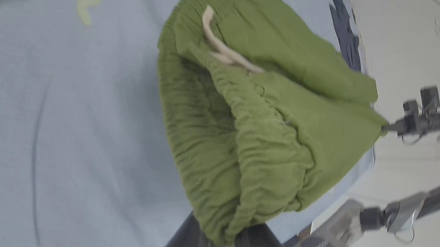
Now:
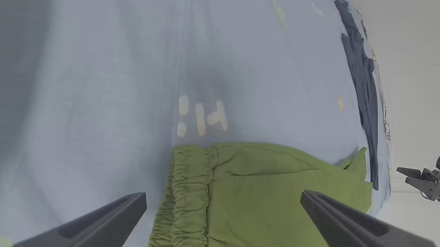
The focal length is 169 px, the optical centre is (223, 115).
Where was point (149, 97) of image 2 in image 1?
out of view
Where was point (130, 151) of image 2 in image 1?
out of view
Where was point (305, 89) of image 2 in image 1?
[298, 12]
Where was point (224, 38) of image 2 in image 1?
out of view
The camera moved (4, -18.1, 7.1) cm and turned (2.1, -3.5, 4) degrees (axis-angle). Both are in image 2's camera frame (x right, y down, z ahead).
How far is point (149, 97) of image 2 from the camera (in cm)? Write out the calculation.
Same point in image 1: out of view, so can't triangulate
Depth ≈ 11.7 cm
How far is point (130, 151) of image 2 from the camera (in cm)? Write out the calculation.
Same point in image 1: out of view, so can't triangulate
Depth ≈ 10.5 cm
